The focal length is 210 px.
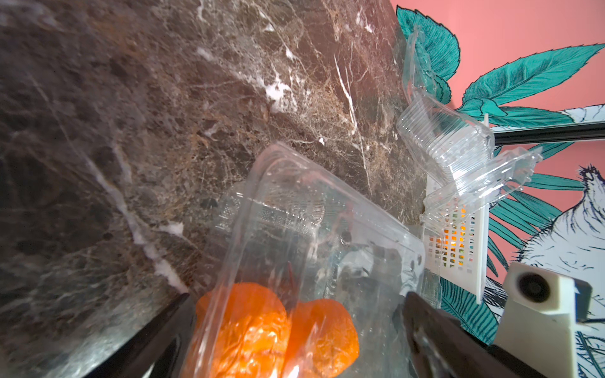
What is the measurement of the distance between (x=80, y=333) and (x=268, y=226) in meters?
0.10

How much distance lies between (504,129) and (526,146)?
2.95 inches

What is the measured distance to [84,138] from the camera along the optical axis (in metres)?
0.08

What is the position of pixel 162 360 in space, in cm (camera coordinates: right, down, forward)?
(-5.3, 6.0, 8.0)

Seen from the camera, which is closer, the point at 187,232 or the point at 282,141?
the point at 187,232

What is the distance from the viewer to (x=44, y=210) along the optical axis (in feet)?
0.26

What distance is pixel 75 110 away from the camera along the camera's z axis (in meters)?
0.08

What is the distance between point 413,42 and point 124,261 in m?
0.47

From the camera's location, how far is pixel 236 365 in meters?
0.09

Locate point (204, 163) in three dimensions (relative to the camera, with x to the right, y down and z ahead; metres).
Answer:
(-0.057, -0.014, 0.122)

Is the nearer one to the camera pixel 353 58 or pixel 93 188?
pixel 93 188

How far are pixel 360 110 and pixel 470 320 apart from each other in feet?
2.38

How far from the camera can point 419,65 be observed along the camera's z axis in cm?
40.9

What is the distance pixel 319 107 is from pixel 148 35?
0.443ft

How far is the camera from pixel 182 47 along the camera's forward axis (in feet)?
0.36

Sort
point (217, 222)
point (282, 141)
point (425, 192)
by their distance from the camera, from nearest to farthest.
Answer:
point (217, 222) → point (282, 141) → point (425, 192)

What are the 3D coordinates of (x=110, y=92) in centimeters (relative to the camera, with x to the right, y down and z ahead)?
(-8.4, -4.0, 9.0)

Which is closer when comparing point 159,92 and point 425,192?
point 159,92

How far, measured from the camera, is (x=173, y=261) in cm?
11.2

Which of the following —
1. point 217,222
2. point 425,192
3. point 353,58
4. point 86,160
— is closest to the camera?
point 86,160

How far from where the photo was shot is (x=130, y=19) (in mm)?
93

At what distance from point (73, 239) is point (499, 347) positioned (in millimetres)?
280

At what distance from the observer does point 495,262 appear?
641 mm
